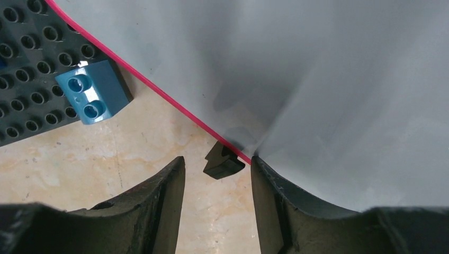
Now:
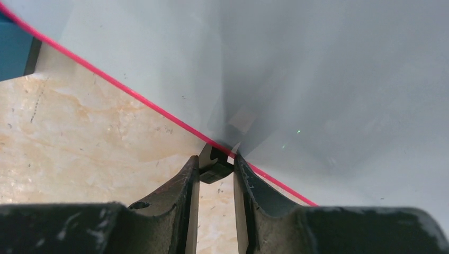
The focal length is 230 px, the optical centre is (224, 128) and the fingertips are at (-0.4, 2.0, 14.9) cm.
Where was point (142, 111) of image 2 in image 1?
[189, 146]
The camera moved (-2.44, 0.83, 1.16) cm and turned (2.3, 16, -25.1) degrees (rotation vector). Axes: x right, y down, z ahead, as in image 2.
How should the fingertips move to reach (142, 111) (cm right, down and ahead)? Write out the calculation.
Same point in image 1: (189, 146)
Lens distortion: small
Without the rotation = (189, 146) rotated by (-2.3, -16, 25.1) degrees = (113, 124)
Shift in x = 113 - 142 = -29 px
Pixels from centre = 113 - 224 = -111 px
Depth = (focal length · move right - pixels from centre · move ahead) / shift = (230 · (-2.44) - (-111) · 1.16) / (-29) = (-561.2 - (-128.76)) / (-29) = -432.44 / (-29) = 14.9 cm
Right of the camera = (x - centre x) · depth / focal length = (142 - 224) · 14.9 / 230 = -5.3 cm
Down from the camera = (y - centre y) · depth / focal length = (111 - 128) · 14.9 / 230 = -1.1 cm
From the fingertips = (right, down, depth) - fingertips = (-5.3, -1.1, 14.9) - (-0.4, 2.0, 14.9) = (-4.9, -3.1, 0.0) cm
Is that point where the fingertips would close? no
